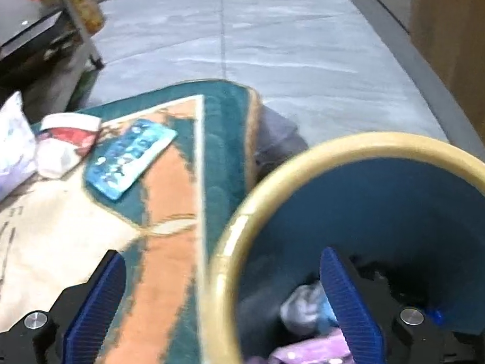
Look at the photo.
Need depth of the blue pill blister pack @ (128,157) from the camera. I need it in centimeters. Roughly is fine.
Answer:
34 centimeters
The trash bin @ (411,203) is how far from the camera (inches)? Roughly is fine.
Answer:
11 inches
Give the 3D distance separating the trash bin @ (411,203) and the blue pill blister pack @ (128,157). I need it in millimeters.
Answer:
288 millimeters
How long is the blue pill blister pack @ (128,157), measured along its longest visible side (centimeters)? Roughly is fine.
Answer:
10 centimeters
